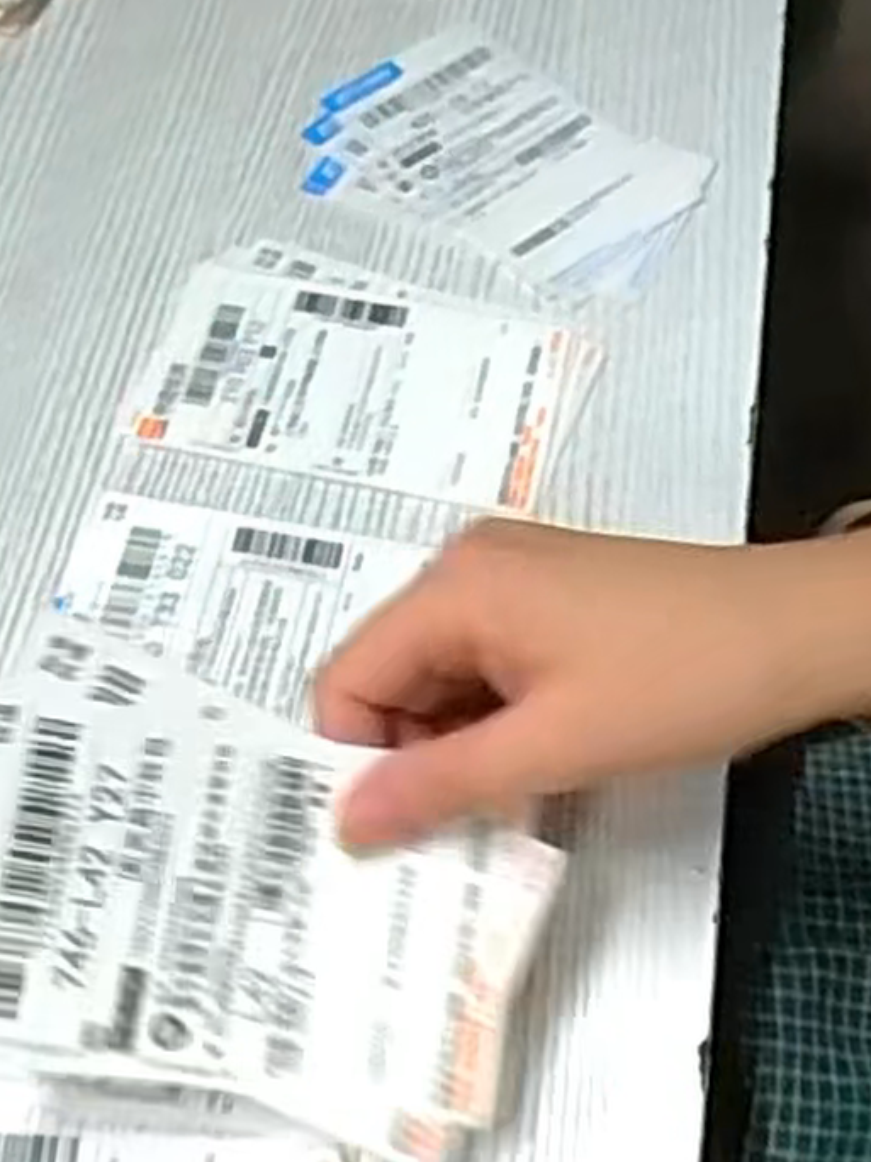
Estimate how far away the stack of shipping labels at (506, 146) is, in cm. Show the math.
Edge pixels: (329, 89), (674, 232)
True size: about 13.6 cm
Size in the image = sqrt((674 - 329)^2 + (232 - 89)^2) = 373 px
Focal length: about 1320 px
Depth = focal length * true size / size in the image = 1320 * 13.6 / 373 = 48.1 cm
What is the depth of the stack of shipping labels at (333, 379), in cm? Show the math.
Edge pixels: (161, 330), (578, 416)
True size: about 13.8 cm
Size in the image = sqrt((578 - 161)^2 + (416 - 330)^2) = 426 px
Depth = focal length * true size / size in the image = 1320 * 13.8 / 426 = 42.8 cm
